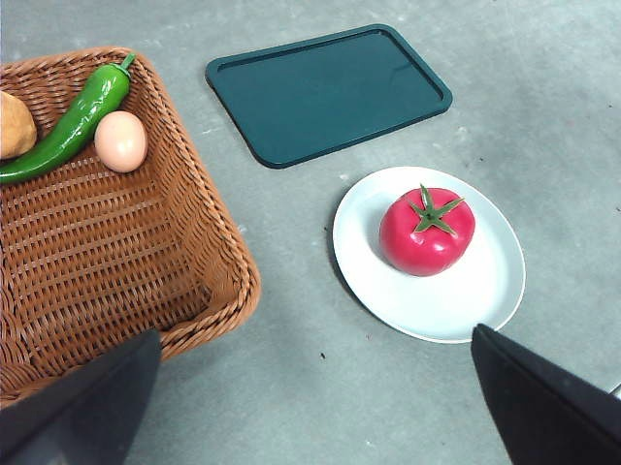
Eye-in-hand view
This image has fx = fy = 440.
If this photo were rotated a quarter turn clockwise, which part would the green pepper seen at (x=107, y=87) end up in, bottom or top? top
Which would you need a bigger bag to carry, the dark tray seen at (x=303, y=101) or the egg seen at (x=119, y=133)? the dark tray
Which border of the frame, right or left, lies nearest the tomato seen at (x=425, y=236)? right
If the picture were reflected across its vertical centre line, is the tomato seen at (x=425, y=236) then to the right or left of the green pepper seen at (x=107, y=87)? left
